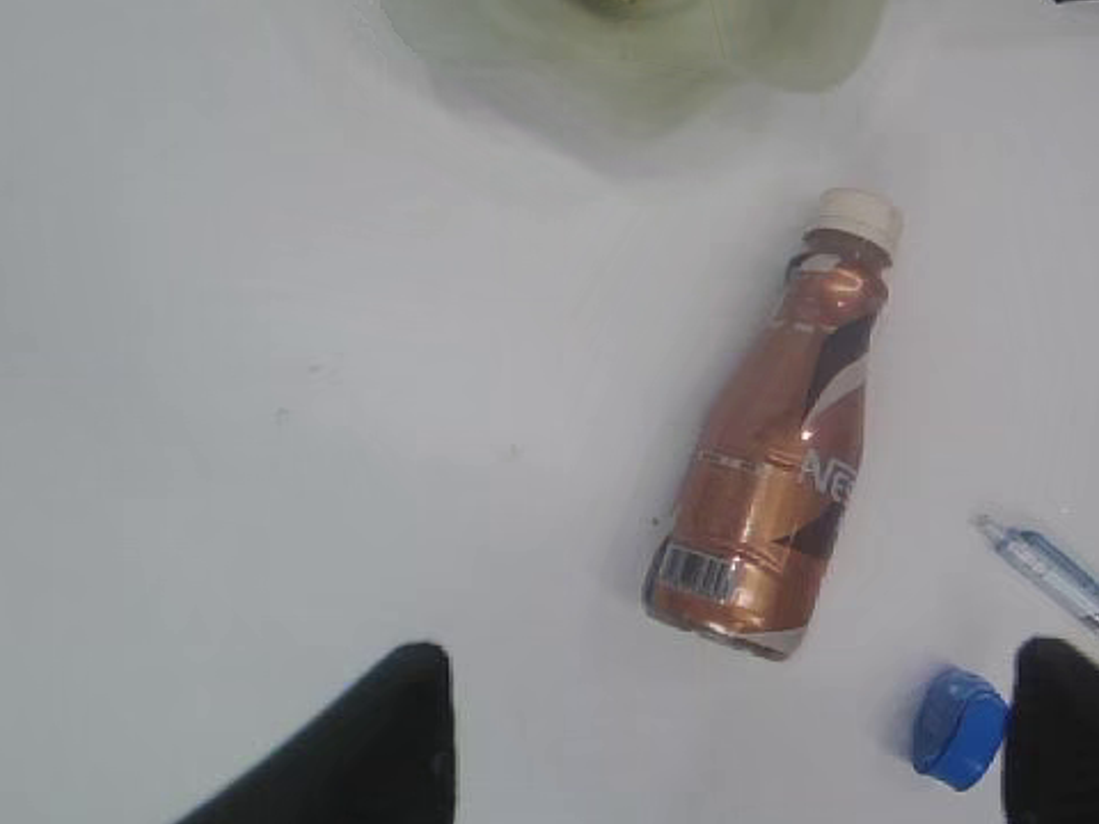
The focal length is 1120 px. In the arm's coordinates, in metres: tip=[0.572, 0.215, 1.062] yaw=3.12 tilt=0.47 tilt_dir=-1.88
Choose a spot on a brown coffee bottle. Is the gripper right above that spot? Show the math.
Brown coffee bottle: at (768, 497)
Spot straight below the gripper: (606, 575)
Error right in the picture ≈ 0.049 m
Error up in the picture ≈ 0.028 m
Picture right, in the arm's axes = (cos(yaw), sin(yaw)) = (cos(3.12), sin(3.12)) = (-1.000, 0.022)
Picture up, in the arm's axes = (-sin(yaw), cos(yaw)) = (-0.022, -1.000)
Move = error right * picture right + error up * picture up = 0.049 * (-1.000, 0.022) + 0.028 * (-0.022, -1.000) = (-0.050, -0.027) m
Target = tip + move = (0.572, 0.215) + (-0.050, -0.027) = (0.522, 0.188) m
Length of the move = sqrt((-0.050)^2 + (-0.027)^2) = 0.057 m
Lined up (within 0.02 m)? 0.057 >= 0.02, so no
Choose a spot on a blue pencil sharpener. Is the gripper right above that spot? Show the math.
Blue pencil sharpener: at (960, 729)
Spot straight below the gripper: (606, 575)
Error right in the picture ≈ 0.120 m
Error up in the picture ≈ -0.050 m
Picture right, in the arm's axes = (cos(yaw), sin(yaw)) = (cos(3.12), sin(3.12)) = (-1.000, 0.022)
Picture up, in the arm's axes = (-sin(yaw), cos(yaw)) = (-0.022, -1.000)
Move = error right * picture right + error up * picture up = 0.120 * (-1.000, 0.022) + (-0.050) * (-0.022, -1.000) = (-0.119, 0.053) m
Target = tip + move = (0.572, 0.215) + (-0.119, 0.053) = (0.453, 0.268) m
Length of the move = sqrt((-0.119)^2 + 0.053^2) = 0.130 m
Lined up (within 0.02 m)? 0.130 >= 0.02, so no
